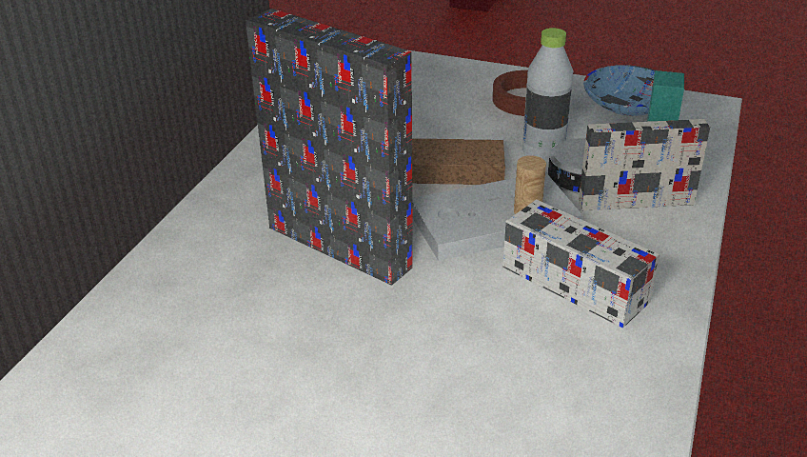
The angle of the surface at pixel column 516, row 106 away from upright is 0°.
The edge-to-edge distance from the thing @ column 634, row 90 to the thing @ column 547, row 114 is 8.1 cm.
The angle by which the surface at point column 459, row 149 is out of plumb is 90°.
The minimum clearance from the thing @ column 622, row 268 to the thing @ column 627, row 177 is 9.6 cm.
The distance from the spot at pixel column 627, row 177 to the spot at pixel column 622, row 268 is 20.5 cm.
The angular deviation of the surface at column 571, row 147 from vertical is 90°.
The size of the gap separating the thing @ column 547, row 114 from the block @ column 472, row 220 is 6.5 cm.
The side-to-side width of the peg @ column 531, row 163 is 3.2 cm.
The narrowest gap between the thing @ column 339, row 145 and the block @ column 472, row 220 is 3.2 cm.
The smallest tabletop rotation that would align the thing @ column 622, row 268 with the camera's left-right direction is 42°.
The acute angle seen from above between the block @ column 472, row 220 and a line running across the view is 18°.
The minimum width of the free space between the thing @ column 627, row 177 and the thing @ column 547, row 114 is 10.3 cm.
